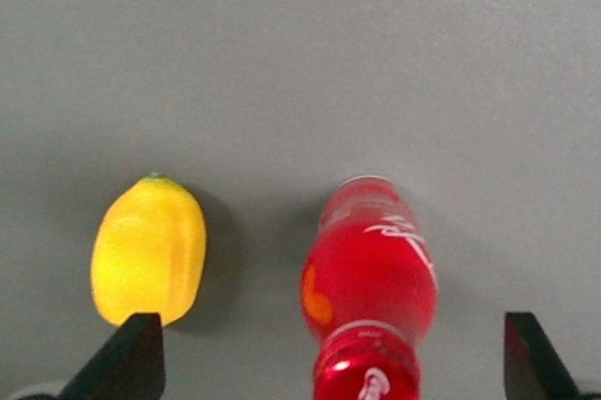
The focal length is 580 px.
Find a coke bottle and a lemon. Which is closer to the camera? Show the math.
Coke bottle: pixel (370, 309), depth: about 16.0 cm
Lemon: pixel (149, 251), depth: about 27.4 cm
Comparison: 16.0 < 27.4
Answer: coke bottle
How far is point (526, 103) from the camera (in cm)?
31.2
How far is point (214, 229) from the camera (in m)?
0.32
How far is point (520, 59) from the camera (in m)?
0.31
